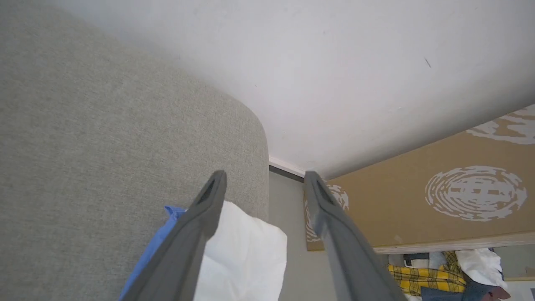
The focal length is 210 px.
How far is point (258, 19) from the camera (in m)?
0.36
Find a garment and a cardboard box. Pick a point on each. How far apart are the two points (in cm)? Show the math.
Garment: at (444, 279), depth: about 82.0 cm
Cardboard box: at (448, 192), depth: about 47.6 cm
Gap in the image plane: about 53.6 cm
Depth gap = 82.0 - 47.6 = 34.4 cm
Straight-line distance = sqrt(gap in the image plane^2 + depth gap^2) = sqrt(53.6^2 + 34.4^2) = 63.7 cm
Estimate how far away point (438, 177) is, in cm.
50.4
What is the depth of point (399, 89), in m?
0.48
